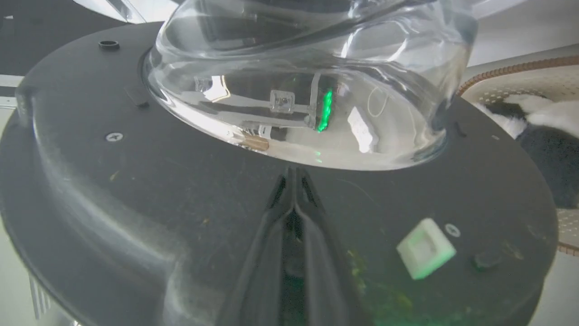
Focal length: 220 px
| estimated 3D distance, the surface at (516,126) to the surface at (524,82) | 0.075 m |
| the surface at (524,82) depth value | 0.336 m |
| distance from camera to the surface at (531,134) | 0.312 m |
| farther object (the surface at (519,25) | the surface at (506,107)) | the surface at (506,107) |
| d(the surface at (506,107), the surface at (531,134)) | 0.066 m |
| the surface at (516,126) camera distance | 0.332 m |
